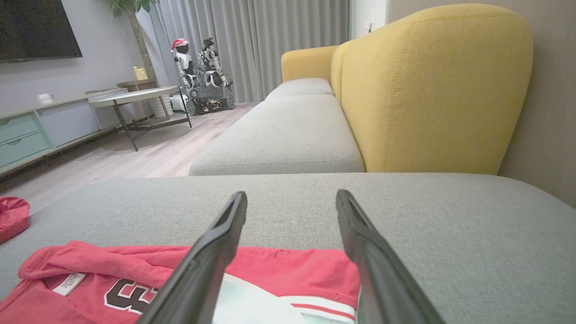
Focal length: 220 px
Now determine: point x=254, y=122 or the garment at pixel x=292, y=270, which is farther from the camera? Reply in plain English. Probably point x=254, y=122.
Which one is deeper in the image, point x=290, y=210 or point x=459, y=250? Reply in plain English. Point x=290, y=210.
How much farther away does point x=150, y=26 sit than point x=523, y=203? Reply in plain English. About 2913mm.
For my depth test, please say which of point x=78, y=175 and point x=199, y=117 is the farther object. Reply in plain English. Point x=199, y=117, by depth.
